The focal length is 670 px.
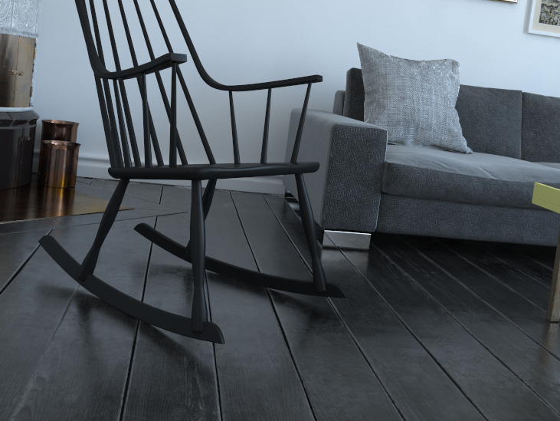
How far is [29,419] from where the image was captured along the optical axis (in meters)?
1.19

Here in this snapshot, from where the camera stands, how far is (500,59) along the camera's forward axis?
3734mm

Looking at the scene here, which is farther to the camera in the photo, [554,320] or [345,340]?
[554,320]

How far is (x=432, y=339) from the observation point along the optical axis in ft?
5.77

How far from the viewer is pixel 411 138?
119 inches

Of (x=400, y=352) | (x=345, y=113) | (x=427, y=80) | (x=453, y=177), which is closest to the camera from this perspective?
(x=400, y=352)

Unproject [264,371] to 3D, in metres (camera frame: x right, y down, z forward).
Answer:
(-0.03, 0.34, 1.47)

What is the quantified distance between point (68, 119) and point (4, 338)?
2.17m

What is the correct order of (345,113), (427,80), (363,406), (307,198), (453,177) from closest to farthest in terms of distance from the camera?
1. (363,406)
2. (307,198)
3. (453,177)
4. (427,80)
5. (345,113)

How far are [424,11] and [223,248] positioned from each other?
1.98 metres

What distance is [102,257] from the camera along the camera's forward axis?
2163 mm

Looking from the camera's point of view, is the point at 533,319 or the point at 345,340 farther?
the point at 533,319

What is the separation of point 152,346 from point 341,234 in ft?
3.96

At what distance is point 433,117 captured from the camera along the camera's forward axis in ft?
9.85

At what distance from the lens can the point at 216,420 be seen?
125 cm

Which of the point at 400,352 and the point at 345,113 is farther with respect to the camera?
the point at 345,113

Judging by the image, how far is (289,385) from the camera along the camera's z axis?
1415 mm

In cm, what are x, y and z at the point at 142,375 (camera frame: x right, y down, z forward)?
(-27, 32, 140)

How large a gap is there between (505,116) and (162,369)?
252cm

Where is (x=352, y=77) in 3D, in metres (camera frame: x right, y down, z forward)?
(0.36, -0.65, 3.27)

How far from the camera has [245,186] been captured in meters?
3.66

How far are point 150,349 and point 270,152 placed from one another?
224cm

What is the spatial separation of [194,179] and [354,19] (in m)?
2.34
